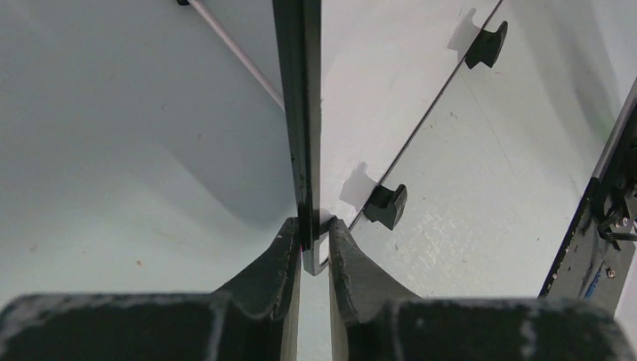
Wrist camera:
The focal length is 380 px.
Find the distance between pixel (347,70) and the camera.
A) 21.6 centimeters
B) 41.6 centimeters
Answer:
A
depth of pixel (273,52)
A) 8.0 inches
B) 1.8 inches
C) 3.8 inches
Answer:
A
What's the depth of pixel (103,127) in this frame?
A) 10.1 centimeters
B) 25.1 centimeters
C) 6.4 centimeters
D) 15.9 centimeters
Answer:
D
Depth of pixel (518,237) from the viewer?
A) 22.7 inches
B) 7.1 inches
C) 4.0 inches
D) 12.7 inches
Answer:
D
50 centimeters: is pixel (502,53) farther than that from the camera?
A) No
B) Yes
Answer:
A
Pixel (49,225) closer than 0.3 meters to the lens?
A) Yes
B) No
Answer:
A
